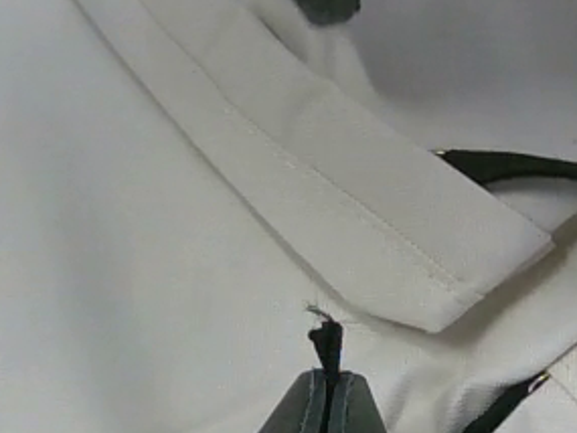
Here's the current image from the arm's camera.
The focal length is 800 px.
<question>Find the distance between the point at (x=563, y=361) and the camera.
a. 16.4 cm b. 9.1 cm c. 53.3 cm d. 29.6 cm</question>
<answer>a</answer>
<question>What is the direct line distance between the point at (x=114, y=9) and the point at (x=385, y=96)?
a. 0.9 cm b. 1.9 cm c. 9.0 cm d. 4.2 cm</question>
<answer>c</answer>
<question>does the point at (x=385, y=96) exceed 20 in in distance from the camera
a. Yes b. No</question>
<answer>b</answer>
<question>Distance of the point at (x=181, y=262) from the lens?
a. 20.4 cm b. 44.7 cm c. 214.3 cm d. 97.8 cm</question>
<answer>a</answer>
